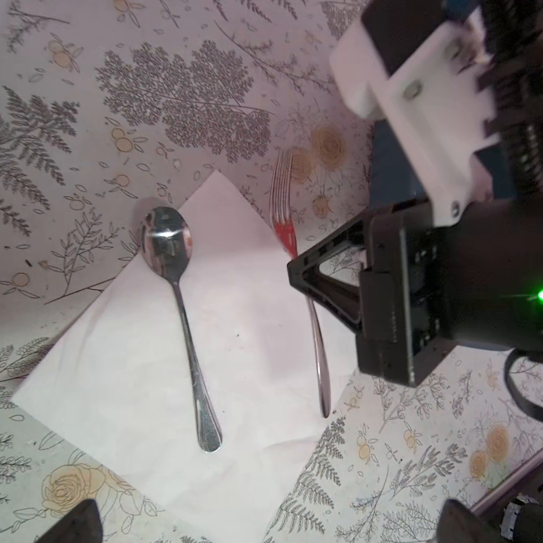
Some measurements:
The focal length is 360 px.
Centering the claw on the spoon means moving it 66 millimetres left and 20 millimetres up.
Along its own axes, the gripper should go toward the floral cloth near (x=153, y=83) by 82 millimetres left and 111 millimetres up.
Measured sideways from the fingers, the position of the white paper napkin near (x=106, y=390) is 103 millimetres left.
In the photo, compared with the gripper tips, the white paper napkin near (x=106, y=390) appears higher.
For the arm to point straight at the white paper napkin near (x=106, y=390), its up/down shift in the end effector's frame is 57 millimetres down.
